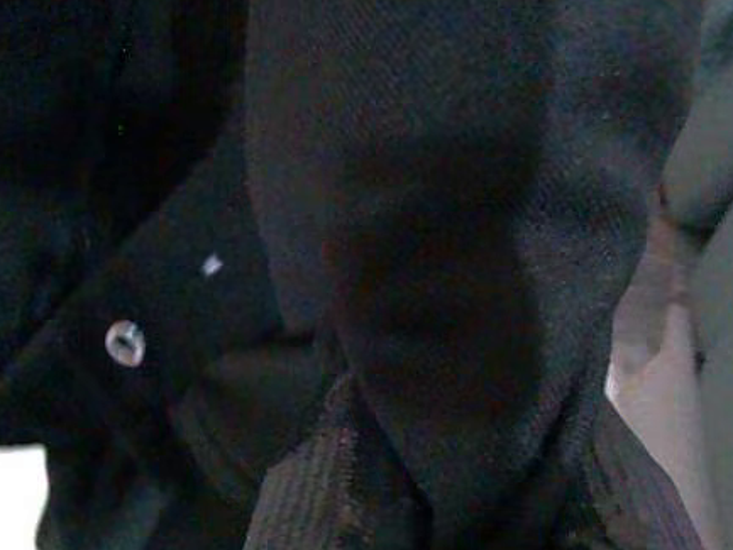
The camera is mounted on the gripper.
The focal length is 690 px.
Which is nearest the camera out of pixel (x=720, y=339) and pixel (x=437, y=462)? Format: JSON
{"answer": "pixel (x=437, y=462)"}
Checking: how far is pixel (x=554, y=503) from my camera right now? Report lengths in centimetres. Format: JSON
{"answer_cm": 6.0}
Pixel (x=437, y=462) from pixel (x=554, y=503), distance? Report lengths in centimetres. Format: JSON
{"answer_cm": 1.1}
How much more distant than pixel (x=513, y=65) is pixel (x=669, y=341)? Report lengths in centimetres. Format: JSON
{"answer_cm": 87.9}
Estimate the camera's range to pixel (x=417, y=308). Report lengths in centimetres. Format: JSON
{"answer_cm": 6.0}
Compute the depth of pixel (x=358, y=381) in camera coordinates. Report lengths in centimetres. Format: JSON
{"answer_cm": 6.6}
